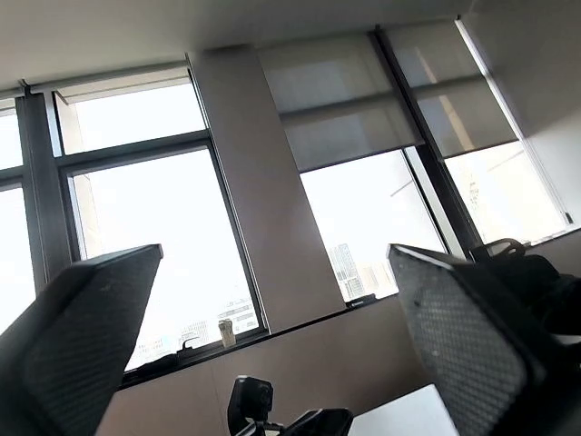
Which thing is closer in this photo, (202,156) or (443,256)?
(443,256)

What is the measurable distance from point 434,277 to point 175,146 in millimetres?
1952

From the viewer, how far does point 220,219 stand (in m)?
1.73

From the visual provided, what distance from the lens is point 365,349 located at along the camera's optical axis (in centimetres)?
146.7

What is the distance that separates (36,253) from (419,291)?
6.704 feet

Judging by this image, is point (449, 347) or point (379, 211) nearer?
point (449, 347)

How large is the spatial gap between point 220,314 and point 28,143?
61.60 inches

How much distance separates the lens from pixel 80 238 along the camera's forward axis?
63.25 inches

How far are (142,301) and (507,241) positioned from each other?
203.2 cm

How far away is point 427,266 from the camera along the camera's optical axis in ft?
0.24

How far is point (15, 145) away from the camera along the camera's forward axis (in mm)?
1680

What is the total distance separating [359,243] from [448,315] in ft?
5.89

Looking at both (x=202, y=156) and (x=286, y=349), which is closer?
(x=286, y=349)

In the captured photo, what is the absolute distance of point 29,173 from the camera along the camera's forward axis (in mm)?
1628

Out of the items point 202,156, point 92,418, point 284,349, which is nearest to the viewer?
point 92,418

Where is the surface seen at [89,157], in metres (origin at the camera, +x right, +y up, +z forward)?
(-1.185, 0.477, 1.710)

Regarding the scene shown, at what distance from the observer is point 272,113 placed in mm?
1844

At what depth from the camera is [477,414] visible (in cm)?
6.1

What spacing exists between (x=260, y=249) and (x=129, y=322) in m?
1.53

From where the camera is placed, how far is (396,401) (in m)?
0.83

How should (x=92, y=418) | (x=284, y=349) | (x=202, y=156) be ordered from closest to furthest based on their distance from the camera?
(x=92, y=418) < (x=284, y=349) < (x=202, y=156)

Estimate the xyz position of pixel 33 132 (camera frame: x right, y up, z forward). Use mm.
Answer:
(-1530, 634, 1685)

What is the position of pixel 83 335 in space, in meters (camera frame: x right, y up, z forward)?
(-0.045, -0.023, 0.064)
